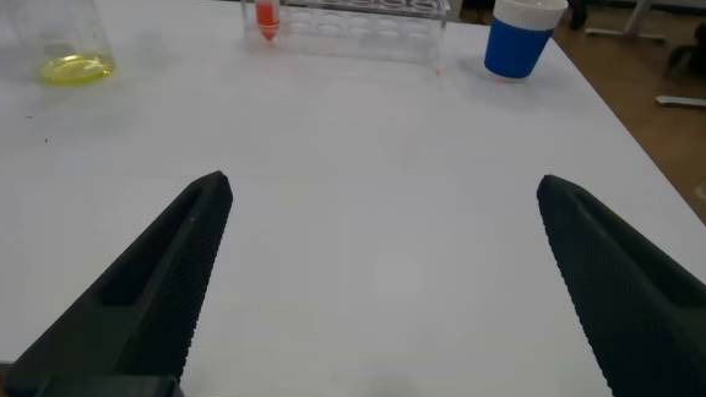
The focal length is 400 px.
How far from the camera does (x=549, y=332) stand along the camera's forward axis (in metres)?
0.25

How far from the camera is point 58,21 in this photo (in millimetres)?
371

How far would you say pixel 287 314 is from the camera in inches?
9.62

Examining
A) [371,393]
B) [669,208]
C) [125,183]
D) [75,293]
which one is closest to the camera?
[371,393]

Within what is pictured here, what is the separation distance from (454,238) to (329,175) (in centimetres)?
11.5

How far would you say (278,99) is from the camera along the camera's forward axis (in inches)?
16.56

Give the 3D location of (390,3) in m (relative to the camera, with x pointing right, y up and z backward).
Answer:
(0.044, 0.227, -0.464)

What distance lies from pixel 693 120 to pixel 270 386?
249.6 centimetres

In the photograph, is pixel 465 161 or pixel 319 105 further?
pixel 319 105

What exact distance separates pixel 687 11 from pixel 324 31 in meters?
4.14

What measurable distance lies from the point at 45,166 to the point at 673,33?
3833mm

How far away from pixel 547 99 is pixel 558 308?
29.2cm

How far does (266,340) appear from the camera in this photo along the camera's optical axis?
0.23m

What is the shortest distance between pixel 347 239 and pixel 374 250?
2.2 centimetres

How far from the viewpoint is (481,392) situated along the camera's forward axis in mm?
219

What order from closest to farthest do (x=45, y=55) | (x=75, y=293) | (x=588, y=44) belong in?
(x=75, y=293), (x=45, y=55), (x=588, y=44)

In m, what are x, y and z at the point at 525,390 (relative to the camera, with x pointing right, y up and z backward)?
(0.098, -0.109, -0.222)

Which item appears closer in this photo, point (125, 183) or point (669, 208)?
point (125, 183)

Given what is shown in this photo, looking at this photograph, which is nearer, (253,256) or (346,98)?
(253,256)

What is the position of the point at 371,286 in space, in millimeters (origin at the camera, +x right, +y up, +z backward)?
(13, -58, -264)

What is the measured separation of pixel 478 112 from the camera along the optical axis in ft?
1.42

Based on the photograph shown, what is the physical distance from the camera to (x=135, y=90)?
0.41m

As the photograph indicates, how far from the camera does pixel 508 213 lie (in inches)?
12.76
